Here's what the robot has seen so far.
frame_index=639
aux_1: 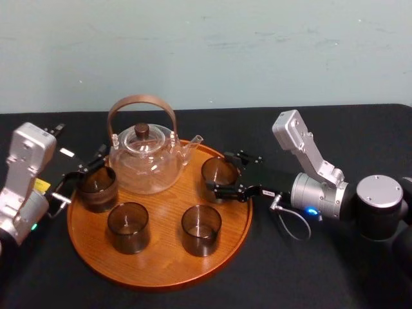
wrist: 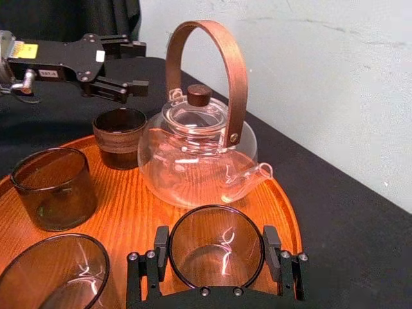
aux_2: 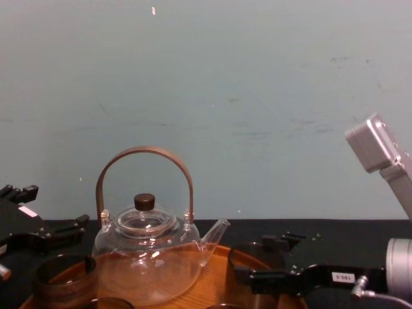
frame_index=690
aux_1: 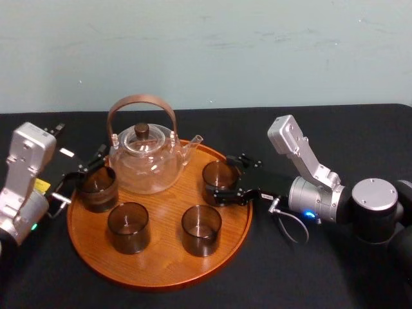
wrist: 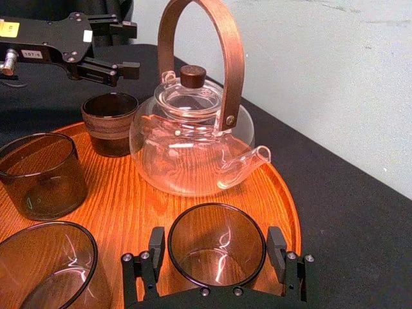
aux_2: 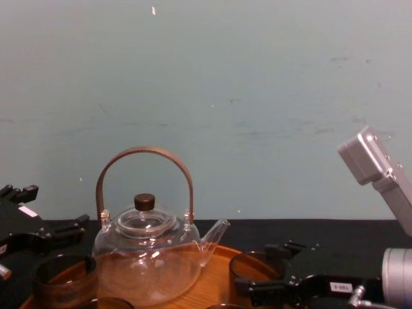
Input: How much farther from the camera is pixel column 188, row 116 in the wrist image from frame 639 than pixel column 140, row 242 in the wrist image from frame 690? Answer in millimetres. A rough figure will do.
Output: 38
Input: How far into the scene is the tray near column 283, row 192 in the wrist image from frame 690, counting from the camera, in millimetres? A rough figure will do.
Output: 275
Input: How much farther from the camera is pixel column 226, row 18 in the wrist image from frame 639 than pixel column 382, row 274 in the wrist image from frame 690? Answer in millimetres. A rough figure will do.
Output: 286
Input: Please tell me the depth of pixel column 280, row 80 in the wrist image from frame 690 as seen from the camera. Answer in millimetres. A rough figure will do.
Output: 421
